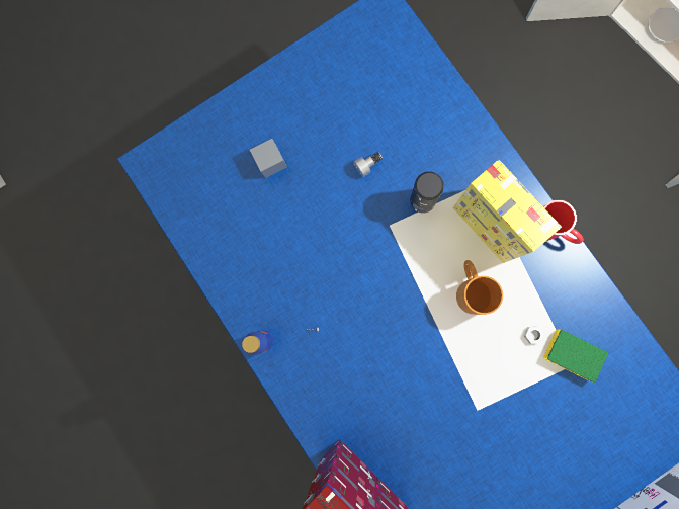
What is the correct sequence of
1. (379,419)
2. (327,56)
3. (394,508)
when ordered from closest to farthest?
(394,508) → (379,419) → (327,56)

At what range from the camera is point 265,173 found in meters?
1.096

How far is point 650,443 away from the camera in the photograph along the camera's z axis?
1.016m

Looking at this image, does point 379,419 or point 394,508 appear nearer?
point 394,508

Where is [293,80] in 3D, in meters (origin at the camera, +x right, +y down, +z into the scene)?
(-0.096, -0.368, 1.141)

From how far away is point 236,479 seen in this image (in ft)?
5.563

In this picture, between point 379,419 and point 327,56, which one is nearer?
point 379,419

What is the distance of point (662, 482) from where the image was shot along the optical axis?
0.988m

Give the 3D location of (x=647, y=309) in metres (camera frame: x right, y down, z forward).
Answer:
(0.972, 0.172, 1.666)

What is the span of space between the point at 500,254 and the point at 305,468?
3.344ft

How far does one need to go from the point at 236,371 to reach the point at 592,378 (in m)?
1.097

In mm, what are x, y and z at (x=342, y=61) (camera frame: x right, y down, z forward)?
(6, -409, 1139)

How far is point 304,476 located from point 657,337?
3.901ft

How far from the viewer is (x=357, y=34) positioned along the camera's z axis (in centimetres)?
114.3

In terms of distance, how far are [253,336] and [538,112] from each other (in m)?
1.284

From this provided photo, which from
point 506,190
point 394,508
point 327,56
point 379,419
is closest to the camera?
point 506,190

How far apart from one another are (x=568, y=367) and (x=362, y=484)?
44.3 cm

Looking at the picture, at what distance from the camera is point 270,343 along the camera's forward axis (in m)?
1.052

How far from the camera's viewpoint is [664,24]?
5.728 feet

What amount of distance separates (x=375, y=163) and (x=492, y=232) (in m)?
0.285

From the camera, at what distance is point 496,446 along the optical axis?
1.034 metres

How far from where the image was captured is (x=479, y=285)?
1065mm
